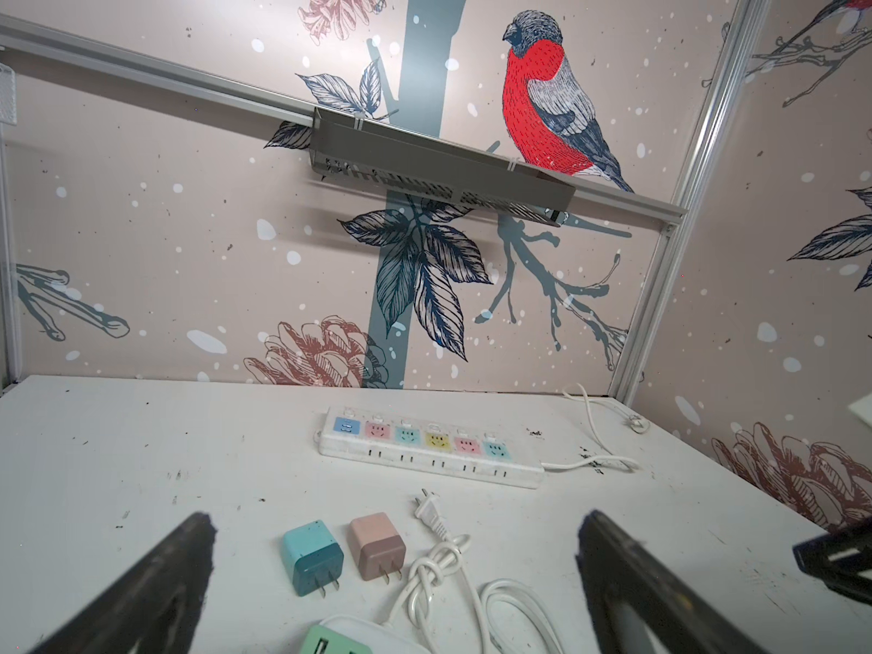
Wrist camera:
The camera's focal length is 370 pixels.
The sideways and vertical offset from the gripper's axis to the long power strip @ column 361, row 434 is 1 in left and 10 in down.
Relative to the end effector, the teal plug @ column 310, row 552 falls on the left.
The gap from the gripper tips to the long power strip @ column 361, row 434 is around 16 in.
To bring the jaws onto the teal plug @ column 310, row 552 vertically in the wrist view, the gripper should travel 9 in down.
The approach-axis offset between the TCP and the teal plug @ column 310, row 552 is 5 in.
